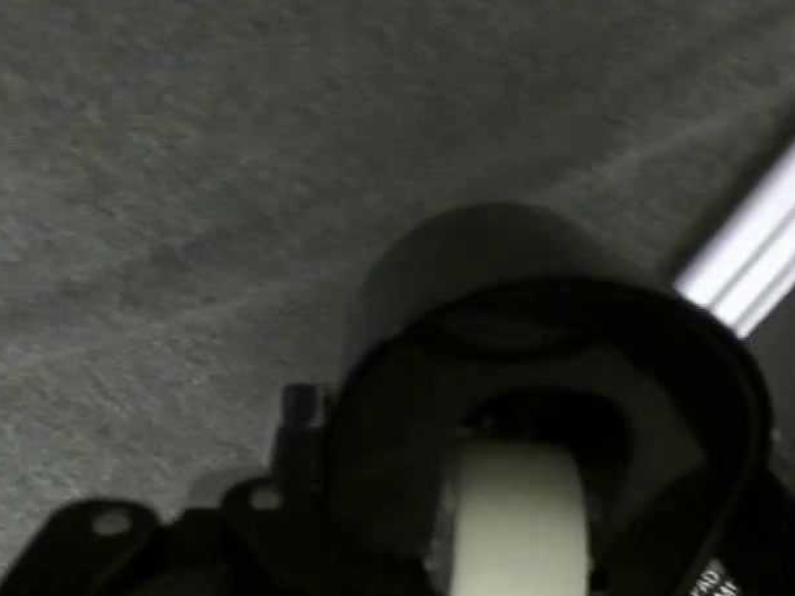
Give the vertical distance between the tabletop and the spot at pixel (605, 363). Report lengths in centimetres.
roughly 12.3 cm
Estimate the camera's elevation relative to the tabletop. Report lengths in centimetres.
roughly 25.9 cm
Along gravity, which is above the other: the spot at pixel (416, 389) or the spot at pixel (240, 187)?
the spot at pixel (416, 389)
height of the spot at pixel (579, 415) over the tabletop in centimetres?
roughly 11.7 cm
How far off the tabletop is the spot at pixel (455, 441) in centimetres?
roughly 11.9 cm
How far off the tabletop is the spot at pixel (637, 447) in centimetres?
roughly 12.3 cm
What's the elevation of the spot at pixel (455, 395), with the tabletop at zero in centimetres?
roughly 12.3 cm
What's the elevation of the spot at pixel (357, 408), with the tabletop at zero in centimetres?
roughly 12.8 cm
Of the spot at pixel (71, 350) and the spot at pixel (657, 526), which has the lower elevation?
the spot at pixel (71, 350)
